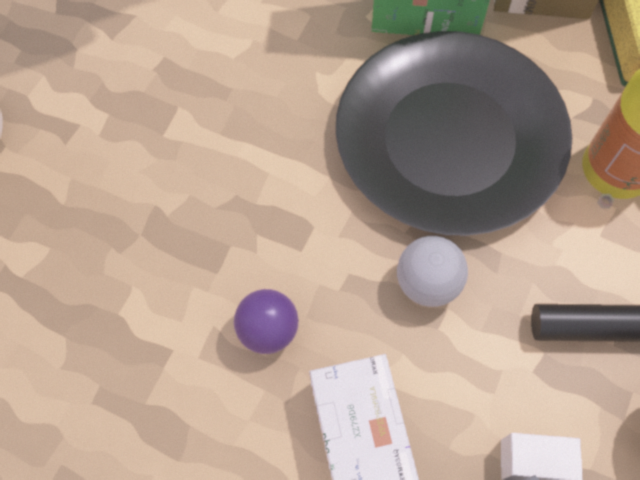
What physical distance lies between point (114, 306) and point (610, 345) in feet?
1.117

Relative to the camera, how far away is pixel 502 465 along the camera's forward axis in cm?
46.5

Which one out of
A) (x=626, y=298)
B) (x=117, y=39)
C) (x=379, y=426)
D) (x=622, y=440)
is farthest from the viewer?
(x=117, y=39)

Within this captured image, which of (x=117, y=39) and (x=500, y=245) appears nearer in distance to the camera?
(x=500, y=245)

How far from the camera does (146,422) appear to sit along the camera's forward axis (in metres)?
0.483

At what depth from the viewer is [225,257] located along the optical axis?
0.527 m

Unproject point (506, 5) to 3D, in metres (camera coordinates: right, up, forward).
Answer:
(0.151, 0.190, 0.597)

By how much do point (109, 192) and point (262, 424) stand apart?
0.679 feet

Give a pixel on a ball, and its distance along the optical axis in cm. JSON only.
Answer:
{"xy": [266, 321], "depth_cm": 46.5}

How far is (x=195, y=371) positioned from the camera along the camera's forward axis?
496 mm

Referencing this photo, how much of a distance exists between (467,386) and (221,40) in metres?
0.333

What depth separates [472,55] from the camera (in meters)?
0.573

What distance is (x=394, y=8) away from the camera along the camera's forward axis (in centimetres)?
57.0

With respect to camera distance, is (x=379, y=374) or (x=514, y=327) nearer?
(x=379, y=374)

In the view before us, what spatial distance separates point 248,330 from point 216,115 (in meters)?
0.189

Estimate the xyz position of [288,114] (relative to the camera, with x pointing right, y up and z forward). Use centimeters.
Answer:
(-2.4, 9.7, 57.1)

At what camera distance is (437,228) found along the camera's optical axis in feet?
1.681

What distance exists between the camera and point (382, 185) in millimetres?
532
